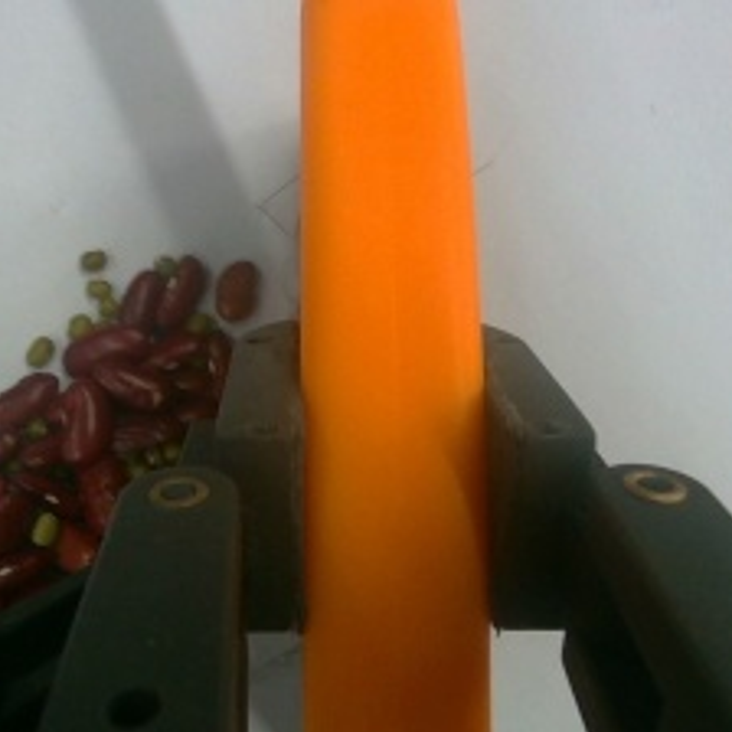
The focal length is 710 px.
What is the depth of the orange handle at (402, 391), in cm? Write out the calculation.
Actual span ≈ 2.1 cm
Edge pixels: (305, 392), (482, 391)
Span in the image = sqrt((482 - 305)^2 + (392 - 391)^2) = 177 px
Depth = focal length * actual span / span in the image = 710 * 2.1 / 177 = 8.4 cm
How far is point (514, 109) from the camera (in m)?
0.19
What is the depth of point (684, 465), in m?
0.18
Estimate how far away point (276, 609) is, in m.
0.08
